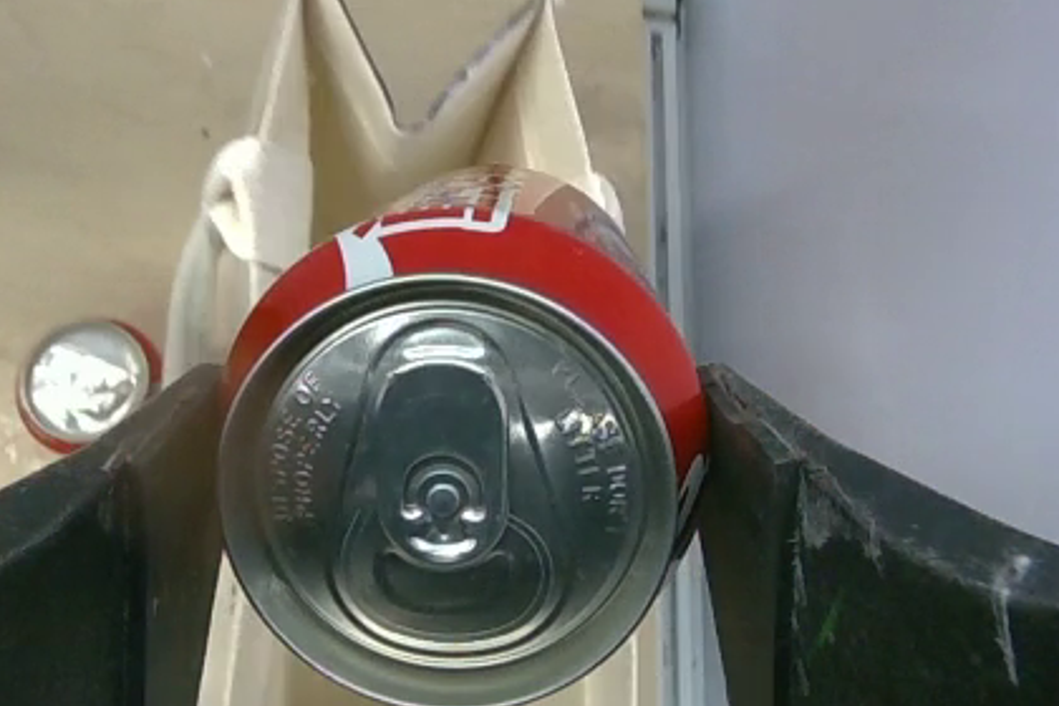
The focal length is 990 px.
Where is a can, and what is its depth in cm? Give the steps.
Location: (462, 450)
Opposite edges: (334, 237), (582, 673)
Apparent size = sqrt((582 - 334)**2 + (673 - 237)**2) = 502 px
Actual size ~ 6.2 cm
Distance from the camera = focal length * actual size / apparent size = 990 * 6.2 / 502 = 12.2 cm
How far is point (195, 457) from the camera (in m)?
0.12
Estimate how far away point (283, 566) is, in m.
0.12
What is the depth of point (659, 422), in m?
0.12
